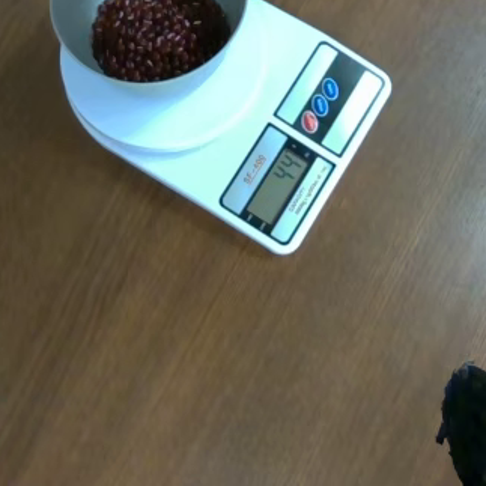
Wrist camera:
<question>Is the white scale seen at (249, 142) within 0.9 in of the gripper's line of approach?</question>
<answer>No.</answer>
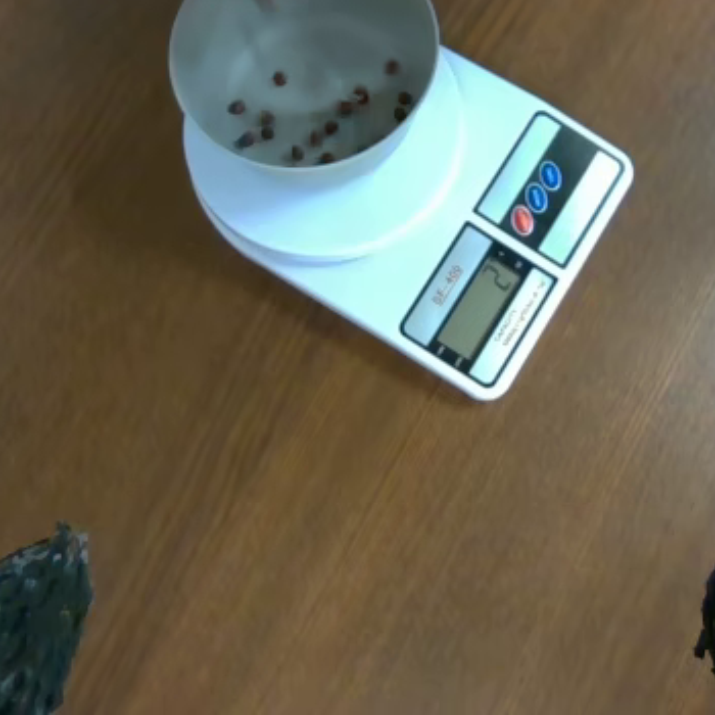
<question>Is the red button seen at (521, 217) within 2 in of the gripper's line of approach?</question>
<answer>No.</answer>
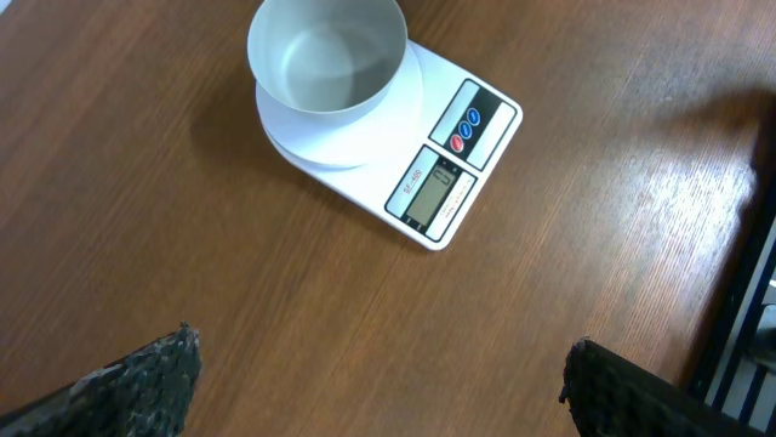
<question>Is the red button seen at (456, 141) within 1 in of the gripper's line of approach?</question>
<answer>No.</answer>
